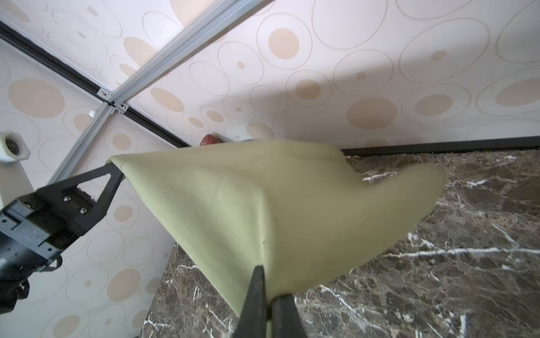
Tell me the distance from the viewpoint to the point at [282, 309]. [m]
The point at [282, 309] sits about 0.065 metres away.
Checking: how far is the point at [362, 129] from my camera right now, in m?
The camera is 0.488 metres from the point at [362, 129].
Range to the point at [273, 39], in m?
It's 0.343 metres away.
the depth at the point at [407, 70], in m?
Looks like 0.326 metres.
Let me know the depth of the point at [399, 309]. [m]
Depth: 0.347 metres.
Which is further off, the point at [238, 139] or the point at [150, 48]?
The more distant is the point at [238, 139].
